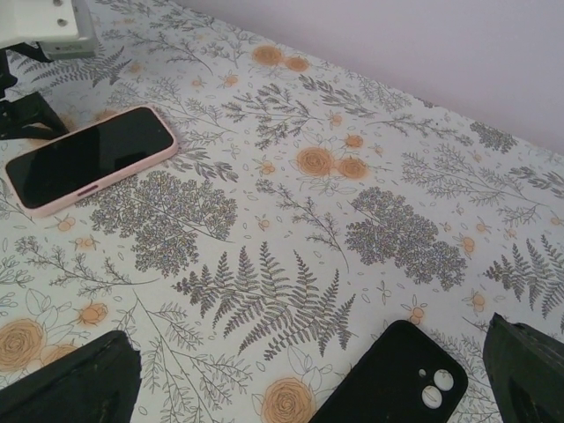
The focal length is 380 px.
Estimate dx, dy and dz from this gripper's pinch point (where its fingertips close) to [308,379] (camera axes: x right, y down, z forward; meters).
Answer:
(0.012, 0.098, 0.201)

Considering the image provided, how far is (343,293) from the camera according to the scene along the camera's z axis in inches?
13.12

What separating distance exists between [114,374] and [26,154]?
37.3 cm

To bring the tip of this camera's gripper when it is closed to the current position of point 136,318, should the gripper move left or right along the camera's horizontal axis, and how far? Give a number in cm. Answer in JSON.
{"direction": "left", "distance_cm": 12.8}

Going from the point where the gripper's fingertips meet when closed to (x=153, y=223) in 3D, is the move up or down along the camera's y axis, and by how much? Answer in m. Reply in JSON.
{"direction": "up", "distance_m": 0.024}

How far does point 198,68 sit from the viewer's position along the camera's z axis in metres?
0.48

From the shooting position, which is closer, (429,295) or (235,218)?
(429,295)

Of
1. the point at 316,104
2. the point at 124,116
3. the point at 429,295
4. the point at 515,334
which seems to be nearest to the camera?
the point at 515,334

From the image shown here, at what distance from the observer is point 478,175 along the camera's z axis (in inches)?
16.07

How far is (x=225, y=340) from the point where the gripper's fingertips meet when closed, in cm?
23.3

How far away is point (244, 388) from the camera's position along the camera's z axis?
11.48 inches

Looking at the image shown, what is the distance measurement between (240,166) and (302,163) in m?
0.07

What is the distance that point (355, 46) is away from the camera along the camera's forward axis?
46.7cm

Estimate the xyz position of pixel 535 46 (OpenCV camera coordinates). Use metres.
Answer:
(0.256, -0.167, 0.360)

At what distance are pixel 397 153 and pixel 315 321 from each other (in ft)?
0.70

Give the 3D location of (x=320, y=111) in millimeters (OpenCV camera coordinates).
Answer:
(46, -118, 448)

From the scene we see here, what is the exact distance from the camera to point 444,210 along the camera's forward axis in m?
0.38

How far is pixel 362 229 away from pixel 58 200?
0.934 ft

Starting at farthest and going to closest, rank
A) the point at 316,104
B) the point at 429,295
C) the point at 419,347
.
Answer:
the point at 316,104 > the point at 429,295 > the point at 419,347

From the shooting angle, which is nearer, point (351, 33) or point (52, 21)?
point (52, 21)

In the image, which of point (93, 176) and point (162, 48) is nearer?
point (93, 176)

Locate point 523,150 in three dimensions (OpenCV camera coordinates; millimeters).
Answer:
(291, -74, 431)

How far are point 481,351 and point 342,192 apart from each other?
0.19m

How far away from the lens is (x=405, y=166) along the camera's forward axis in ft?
1.35

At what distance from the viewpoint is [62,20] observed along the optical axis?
0.32 metres

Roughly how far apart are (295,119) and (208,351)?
0.27 m

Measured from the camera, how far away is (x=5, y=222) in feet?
1.18
